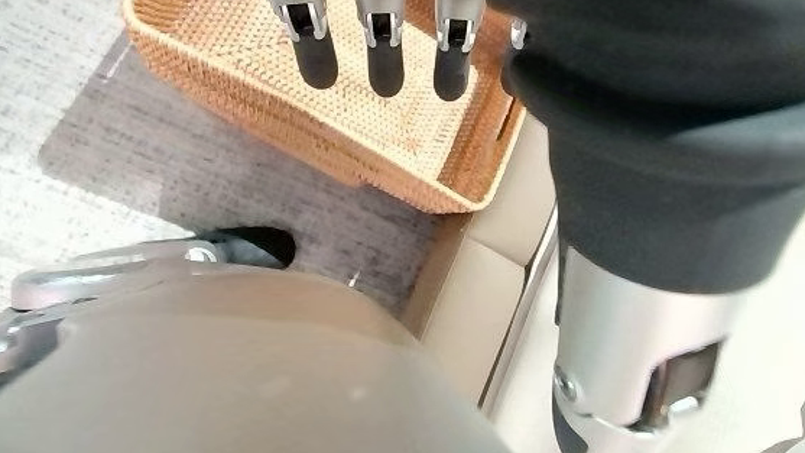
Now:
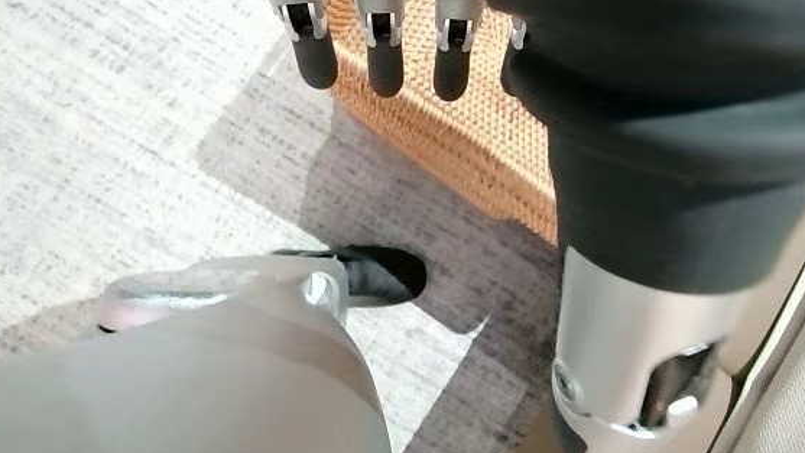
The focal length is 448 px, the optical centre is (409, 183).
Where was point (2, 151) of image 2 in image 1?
out of view
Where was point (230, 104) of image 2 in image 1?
[69, 107]
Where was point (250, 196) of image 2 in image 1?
[103, 194]
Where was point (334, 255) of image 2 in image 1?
[203, 238]
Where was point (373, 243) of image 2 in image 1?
[239, 224]
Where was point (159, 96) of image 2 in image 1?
out of view
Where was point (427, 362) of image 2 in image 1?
hidden
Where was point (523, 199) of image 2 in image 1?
[354, 156]
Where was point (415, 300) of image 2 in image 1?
[287, 270]
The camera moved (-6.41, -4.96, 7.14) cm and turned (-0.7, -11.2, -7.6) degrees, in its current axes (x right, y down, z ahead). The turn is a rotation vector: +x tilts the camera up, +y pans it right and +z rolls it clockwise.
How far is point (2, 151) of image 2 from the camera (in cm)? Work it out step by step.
Match in image 1: out of view, so can't triangulate
Depth ≈ 49.5 cm
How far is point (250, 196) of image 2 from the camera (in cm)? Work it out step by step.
Match in image 1: (103, 194)
Lens distortion: small
Without the rotation = (103, 194) rotated by (0.7, 11.2, 7.6) degrees = (219, 157)
Parallax in y = 157 - 196 = -39 px
Pixels from centre = 157 - 183 = -26 px
Depth = (focal length * move down - pixels from centre * move ahead) / parallax = (448 * (-4.96) - (-26) * 7.14) / (-39) = (-2222.08 - (-185.64)) / (-39) = -2036.44 / (-39) = 52.2 cm
